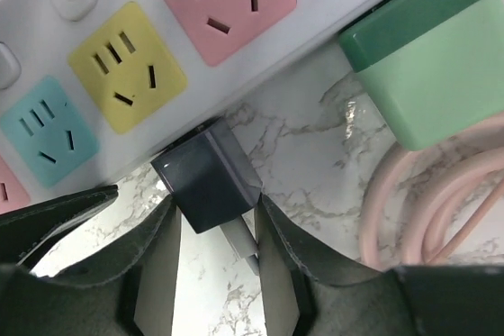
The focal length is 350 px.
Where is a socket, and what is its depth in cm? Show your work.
Location: (45, 126)
Endpoints: (23, 97), (75, 168)
Size in the image = sqrt((75 - 23)**2 + (168 - 97)**2) = 88 px
True size ~ 3.3 cm
Depth = focal length * true size / size in the image = 350 * 3.3 / 88 = 13.1 cm
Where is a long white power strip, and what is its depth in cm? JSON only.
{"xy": [125, 40], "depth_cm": 11.8}
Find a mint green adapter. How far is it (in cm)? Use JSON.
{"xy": [428, 54], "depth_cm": 9.8}
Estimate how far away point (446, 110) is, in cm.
10.0
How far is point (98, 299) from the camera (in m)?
0.049
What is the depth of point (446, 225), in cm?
13.8
